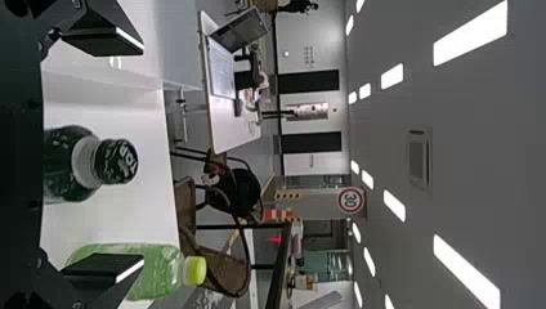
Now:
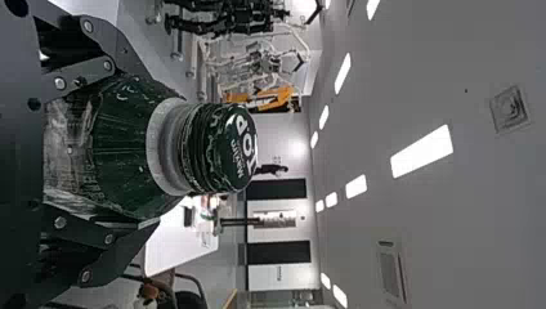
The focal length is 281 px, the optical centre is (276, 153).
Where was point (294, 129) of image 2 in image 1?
[327, 16]
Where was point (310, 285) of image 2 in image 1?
[340, 171]
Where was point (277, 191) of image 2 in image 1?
[309, 83]
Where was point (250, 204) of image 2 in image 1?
[282, 97]
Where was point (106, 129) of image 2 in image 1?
moved
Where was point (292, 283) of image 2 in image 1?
[324, 169]
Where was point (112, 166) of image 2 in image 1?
moved
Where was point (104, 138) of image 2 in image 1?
moved
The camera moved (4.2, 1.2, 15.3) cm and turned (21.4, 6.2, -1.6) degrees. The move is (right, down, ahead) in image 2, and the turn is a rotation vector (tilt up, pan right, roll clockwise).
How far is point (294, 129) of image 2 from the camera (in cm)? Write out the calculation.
Same point in image 1: (327, 16)
Lens distortion: small
Without the rotation = (327, 16) rotated by (-21.4, -6.2, 1.6) degrees = (294, 132)
Parallax in y = 132 - 129 = 3 px, too small to triangulate
Depth by eye ≈ 805.9 cm
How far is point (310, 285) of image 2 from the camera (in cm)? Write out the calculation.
Same point in image 1: (340, 171)
Lens distortion: small
Without the rotation = (340, 171) rotated by (-21.4, -6.2, 1.6) degrees = (311, 285)
Parallax in x = 311 - 310 = 1 px, too small to triangulate
Depth by eye ≈ 749.2 cm
